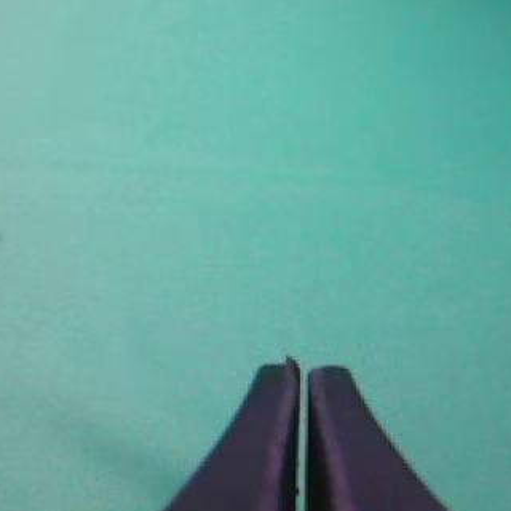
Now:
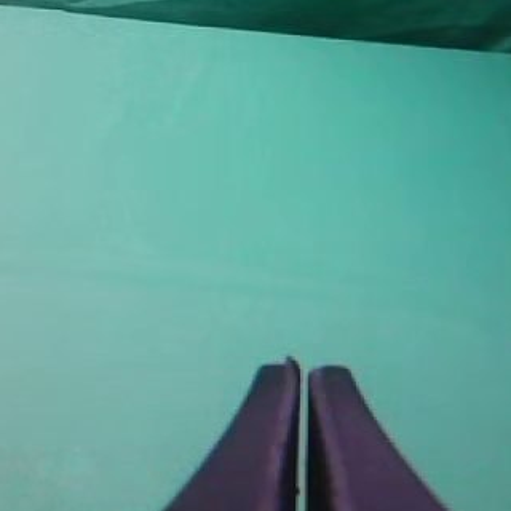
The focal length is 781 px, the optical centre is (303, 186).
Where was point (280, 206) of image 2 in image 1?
[258, 93]
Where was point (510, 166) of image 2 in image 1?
[498, 50]
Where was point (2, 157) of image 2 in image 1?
out of view
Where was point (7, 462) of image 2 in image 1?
out of view
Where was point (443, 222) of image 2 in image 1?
[430, 104]
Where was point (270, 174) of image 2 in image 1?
[246, 63]
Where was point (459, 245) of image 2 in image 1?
[448, 124]
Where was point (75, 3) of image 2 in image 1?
out of view
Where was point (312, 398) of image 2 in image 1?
on the gripper
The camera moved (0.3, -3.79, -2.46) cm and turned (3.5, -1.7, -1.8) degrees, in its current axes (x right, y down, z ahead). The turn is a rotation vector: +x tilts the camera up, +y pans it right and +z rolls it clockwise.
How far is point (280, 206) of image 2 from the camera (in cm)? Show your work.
Match in image 1: (258, 93)
Lens distortion: small
With the camera's turn undone = (258, 93) rotated by (-3.5, 1.7, 1.8) degrees = (284, 140)
Disparity in y = 140 - 206 = -66 px
Pixels from centre = 140 - 186 = -46 px
Depth = (focal length * move down - pixels from centre * move ahead) / disparity = (781 * (-3.79) - (-46) * (-2.46)) / (-66) = (-2959.99 - 113.16) / (-66) = -3073.15 / (-66) = 46.6 cm
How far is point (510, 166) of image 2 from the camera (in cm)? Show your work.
Match in image 1: (498, 50)
Lens distortion: small
With the camera's turn undone = (498, 50) rotated by (-3.5, 1.7, 1.8) degrees = (524, 104)
Disparity in y = 104 - 166 = -62 px
Pixels from centre = 104 - 186 = -82 px
Depth = (focal length * move down - pixels from centre * move ahead) / disparity = (781 * (-3.79) - (-82) * (-2.46)) / (-62) = (-2959.99 - 201.72) / (-62) = -3161.71 / (-62) = 51.0 cm
